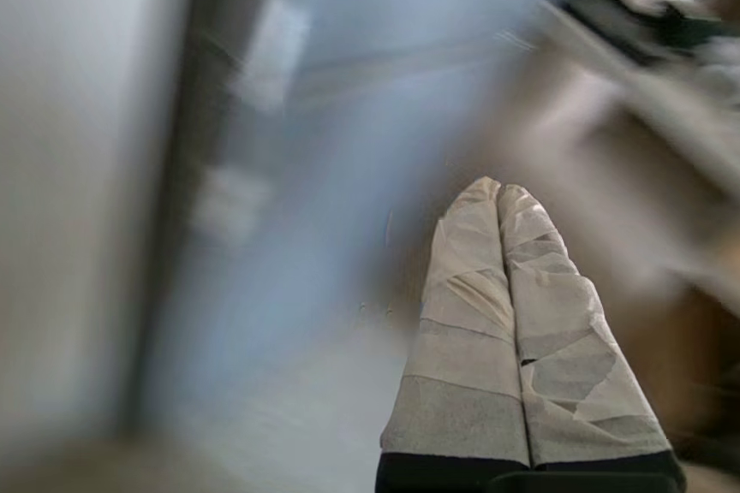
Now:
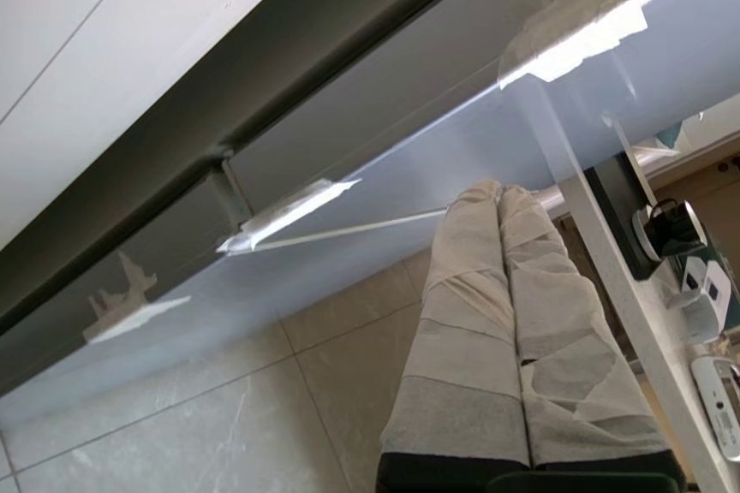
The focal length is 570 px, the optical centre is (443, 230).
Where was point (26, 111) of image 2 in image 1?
[117, 43]
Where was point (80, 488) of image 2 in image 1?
[276, 436]
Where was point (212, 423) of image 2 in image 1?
[361, 372]
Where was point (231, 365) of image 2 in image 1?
[361, 325]
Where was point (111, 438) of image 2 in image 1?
[286, 397]
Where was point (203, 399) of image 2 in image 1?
[347, 355]
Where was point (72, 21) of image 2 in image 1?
out of view
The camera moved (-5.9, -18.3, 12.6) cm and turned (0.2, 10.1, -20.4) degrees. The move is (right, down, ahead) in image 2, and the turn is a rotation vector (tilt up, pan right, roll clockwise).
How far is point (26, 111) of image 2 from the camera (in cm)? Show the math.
Same point in image 1: (117, 43)
Lens distortion: small
With the camera's turn undone = (117, 43) rotated by (-0.2, -10.1, 20.4) degrees = (71, -109)
Parallax in y = -109 - 111 = -220 px
Pixels from centre = -109 - 230 = -339 px
Depth = (focal length * move down - pixels from centre * move ahead) / parallax = (570 * (-18.3) - (-339) * 12.6) / (-220) = (-10431 - (-4271.4)) / (-220) = -6159.6 / (-220) = 28.0 cm
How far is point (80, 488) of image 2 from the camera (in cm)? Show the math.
Same point in image 1: (276, 436)
Lens distortion: small
With the camera's turn undone = (276, 436) rotated by (-0.2, -10.1, 20.4) degrees = (92, 360)
Parallax in y = 360 - 488 = -128 px
Pixels from centre = 360 - 230 = 130 px
Depth = (focal length * move down - pixels from centre * move ahead) / parallax = (570 * (-18.3) - 130 * 12.6) / (-128) = (-10431 - 1638) / (-128) = -12069 / (-128) = 94.3 cm
